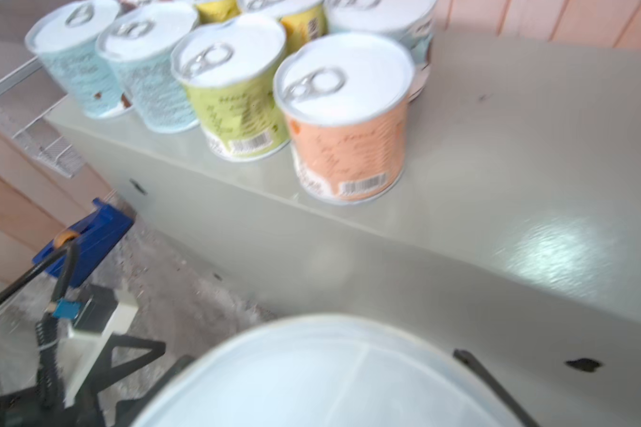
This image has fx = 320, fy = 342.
Operator: How broad is the orange can at (x=343, y=84) (mm)?
Robot: 65
Operator: Between the yellow-green can at (x=226, y=60) and the white-lidded can at (x=137, y=42), what's the distance (mm)?
Robot: 81
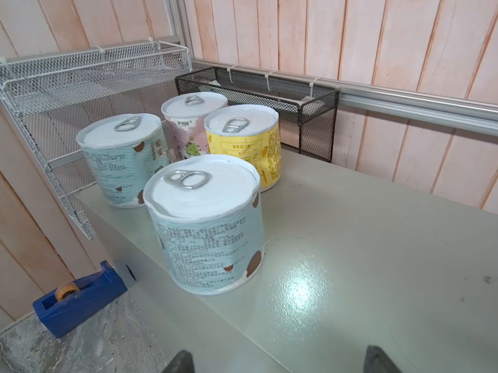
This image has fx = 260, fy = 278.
Operator: How broad is the white-lidded can at (x=203, y=193) (mm)?
Robot: 66
Operator: Between the white-lidded can at (x=203, y=193) and the teal can at (x=122, y=143), what's the distance (mm)?
Robot: 113
